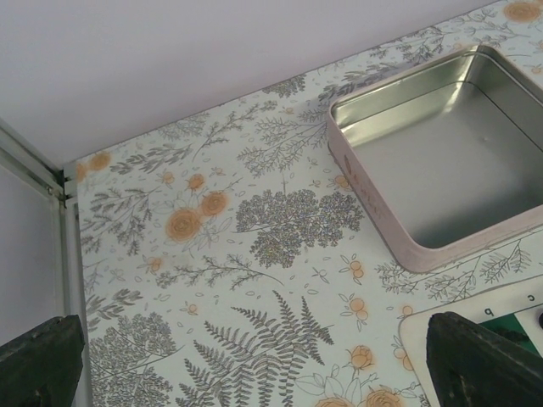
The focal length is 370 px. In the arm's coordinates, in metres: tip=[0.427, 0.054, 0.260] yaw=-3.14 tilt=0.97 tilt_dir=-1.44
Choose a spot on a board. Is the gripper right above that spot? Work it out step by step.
Board: at (507, 307)
Going straight down, the gripper lands at: (308, 390)
Error right in the image ~ 0.171 m
Error up in the image ~ 0.060 m
Image right, in the arm's axes = (cos(yaw), sin(yaw)) = (cos(-3.14), sin(-3.14)) = (-1.000, -0.002)
Image up, in the arm's axes = (-sin(yaw), cos(yaw)) = (0.002, -1.000)
Move = error right * image right + error up * image up = 0.171 * (-1.000, -0.002) + 0.060 * (0.002, -1.000) = (-0.171, -0.060) m
New position = tip + move = (0.427, 0.054) + (-0.171, -0.060) = (0.256, -0.006) m
Distance to move = sqrt((-0.171)**2 + (-0.060)**2) = 0.181 m
Lined up (within 0.02 m)? 0.181 >= 0.02, so no
